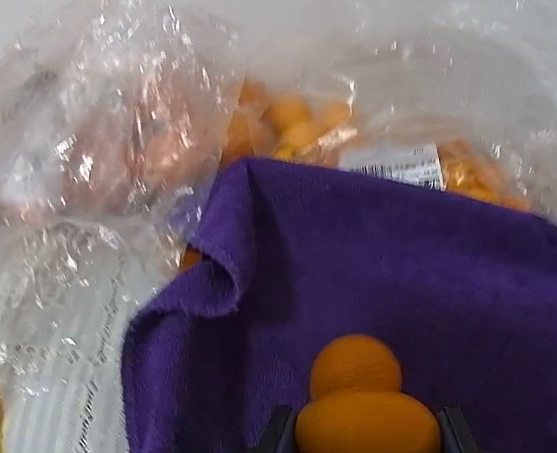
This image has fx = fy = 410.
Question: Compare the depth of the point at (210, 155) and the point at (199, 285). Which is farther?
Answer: the point at (210, 155)

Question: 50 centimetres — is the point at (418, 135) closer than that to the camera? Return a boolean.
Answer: true

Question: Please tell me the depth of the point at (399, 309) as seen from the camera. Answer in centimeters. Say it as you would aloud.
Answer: eighteen centimetres

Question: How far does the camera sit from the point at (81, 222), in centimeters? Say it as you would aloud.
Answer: nineteen centimetres

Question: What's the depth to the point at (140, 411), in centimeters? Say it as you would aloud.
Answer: eleven centimetres

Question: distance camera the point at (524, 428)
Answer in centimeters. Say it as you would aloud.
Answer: fourteen centimetres

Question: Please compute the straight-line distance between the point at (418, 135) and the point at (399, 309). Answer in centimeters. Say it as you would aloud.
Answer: ten centimetres

